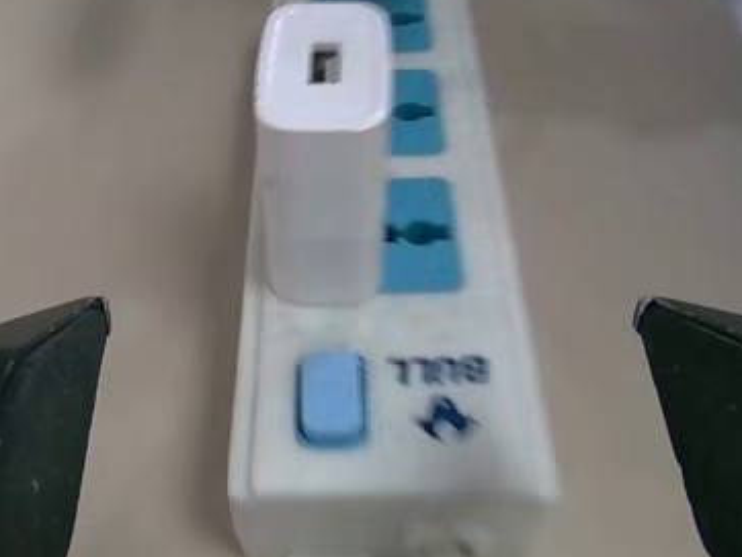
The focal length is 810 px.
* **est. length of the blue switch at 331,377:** 1.8 centimetres
